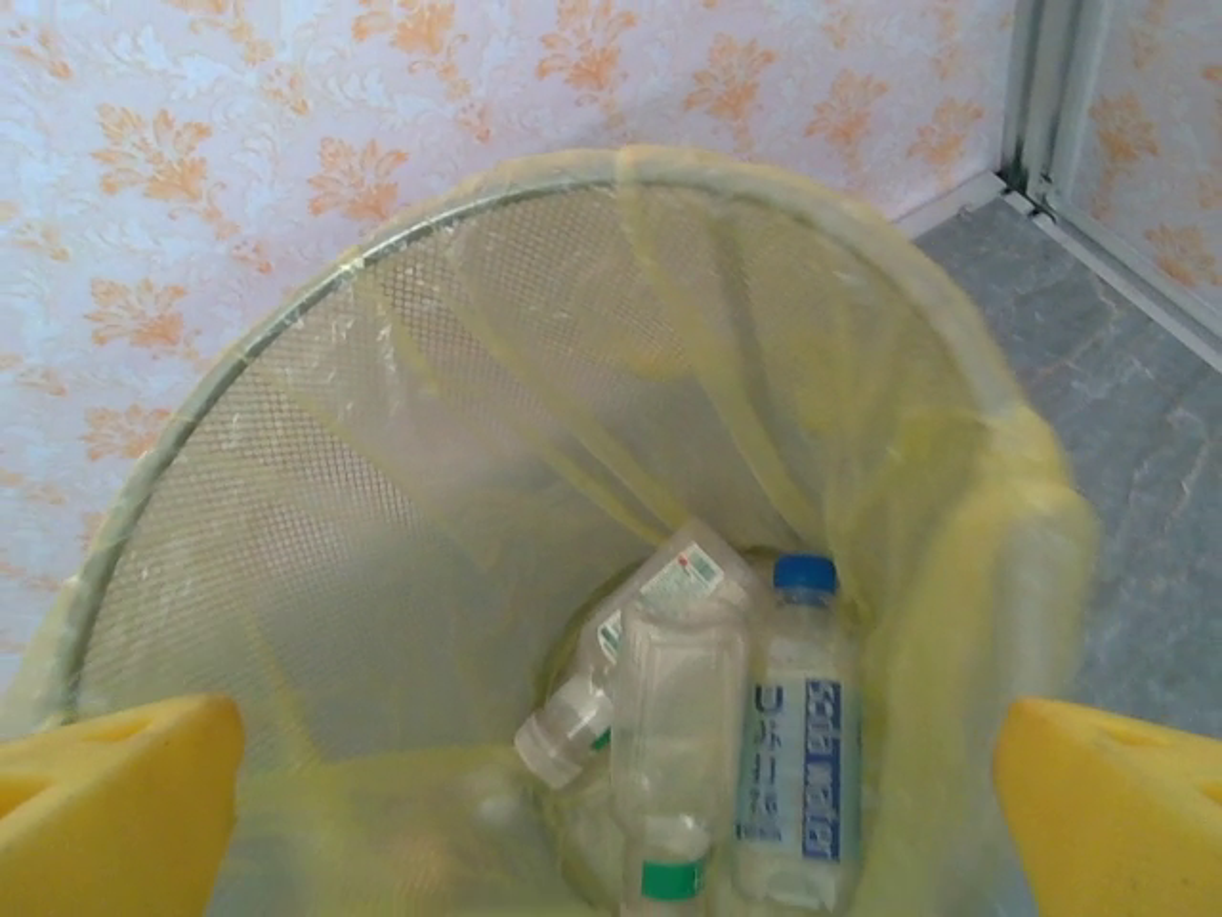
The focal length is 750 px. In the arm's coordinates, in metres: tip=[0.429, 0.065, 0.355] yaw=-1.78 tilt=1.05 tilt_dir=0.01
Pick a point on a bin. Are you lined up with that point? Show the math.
Bin: at (480, 383)
Where the gripper would land, going straight down: (855, 862)
Offset right in the picture ≈ -0.102 m
Offset up in the picture ≈ 0.163 m
Picture right, in the arm's axes = (cos(yaw), sin(yaw)) = (cos(-1.78), sin(-1.78)) = (-0.208, -0.978)
Picture up, in the arm's axes = (-sin(yaw), cos(yaw)) = (0.978, -0.208)
Move = offset right × picture right + offset up × picture up = -0.102 × (-0.208, -0.978) + 0.163 × (0.978, -0.208) = (0.181, 0.066) m
Goal = tip + move = (0.429, 0.065) + (0.181, 0.066) = (0.610, 0.131) m
Distance to move = √(0.181² + 0.066²) = 0.193 m
Lined up (within 0.02 m)? 0.193 ≥ 0.02, so no
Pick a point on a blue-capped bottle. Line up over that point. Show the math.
Blue-capped bottle: at (802, 734)
Where the gripper would land, going straight down: (855, 862)
Offset right in the picture ≈ -0.014 m
Offset up in the picture ≈ 0.052 m
Picture right, in the arm's axes = (cos(yaw), sin(yaw)) = (cos(-1.78), sin(-1.78)) = (-0.208, -0.978)
Picture up, in the arm's axes = (-sin(yaw), cos(yaw)) = (0.978, -0.208)
Move = offset right × picture right + offset up × picture up = -0.014 × (-0.208, -0.978) + 0.052 × (0.978, -0.208) = (0.054, 0.003) m
Goal = tip + move = (0.429, 0.065) + (0.054, 0.003) = (0.483, 0.068) m
Distance to move = √(0.054² + 0.003²) = 0.054 m
Lined up to begin with (within 0.02 m)? 0.054 ≥ 0.02, so no
